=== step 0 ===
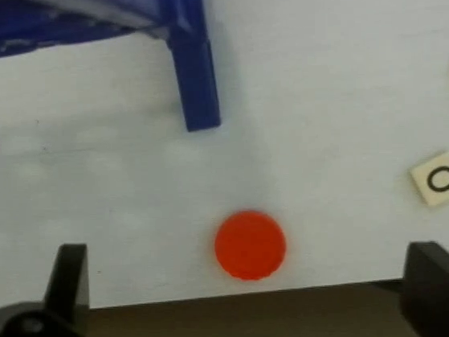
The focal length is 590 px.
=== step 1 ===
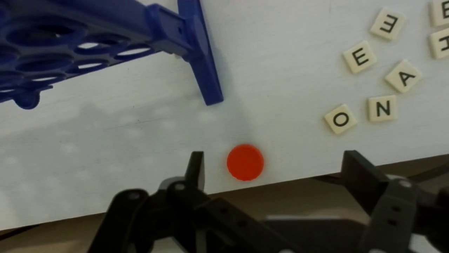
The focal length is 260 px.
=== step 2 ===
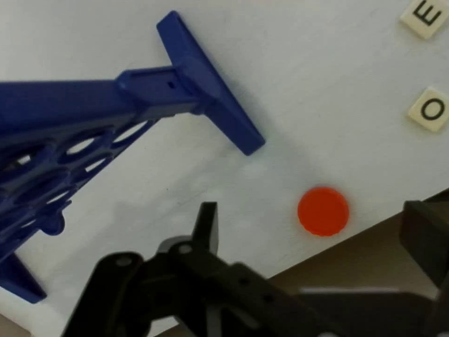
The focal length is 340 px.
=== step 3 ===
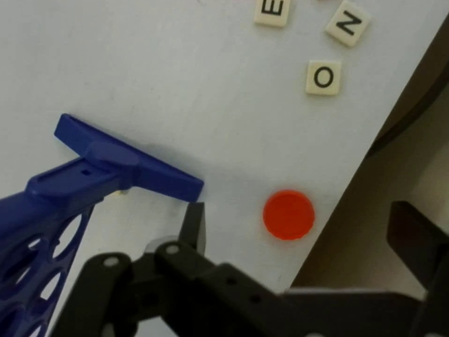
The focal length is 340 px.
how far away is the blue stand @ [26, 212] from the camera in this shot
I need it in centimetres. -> approx. 12.9 cm
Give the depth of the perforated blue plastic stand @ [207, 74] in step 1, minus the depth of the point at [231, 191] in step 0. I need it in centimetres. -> -6.7 cm
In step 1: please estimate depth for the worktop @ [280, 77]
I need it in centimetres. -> approx. 20.9 cm
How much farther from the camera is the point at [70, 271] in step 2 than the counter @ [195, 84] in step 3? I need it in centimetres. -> 10.8 cm
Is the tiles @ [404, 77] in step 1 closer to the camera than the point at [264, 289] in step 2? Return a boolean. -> false
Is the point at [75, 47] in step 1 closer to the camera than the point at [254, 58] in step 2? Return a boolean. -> true
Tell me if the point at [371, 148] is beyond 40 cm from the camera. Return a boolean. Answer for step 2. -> false
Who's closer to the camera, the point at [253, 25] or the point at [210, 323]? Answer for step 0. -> the point at [253, 25]
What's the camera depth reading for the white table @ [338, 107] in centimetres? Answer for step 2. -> approx. 19.8 cm
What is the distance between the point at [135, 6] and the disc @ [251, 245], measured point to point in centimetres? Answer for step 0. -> approx. 16.4 cm
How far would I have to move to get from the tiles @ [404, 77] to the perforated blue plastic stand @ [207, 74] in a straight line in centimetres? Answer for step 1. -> approx. 14.8 cm
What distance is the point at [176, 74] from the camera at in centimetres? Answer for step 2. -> approx. 18.1 cm
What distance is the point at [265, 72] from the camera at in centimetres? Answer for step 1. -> approx. 21.1 cm
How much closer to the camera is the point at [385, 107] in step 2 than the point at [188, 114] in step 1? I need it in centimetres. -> 4.0 cm
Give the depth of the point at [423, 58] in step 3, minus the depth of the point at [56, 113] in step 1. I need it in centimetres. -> -5.9 cm
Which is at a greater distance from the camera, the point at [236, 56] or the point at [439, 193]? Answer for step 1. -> the point at [236, 56]
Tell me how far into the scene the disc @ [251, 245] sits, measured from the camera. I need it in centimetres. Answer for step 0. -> approx. 27.0 cm
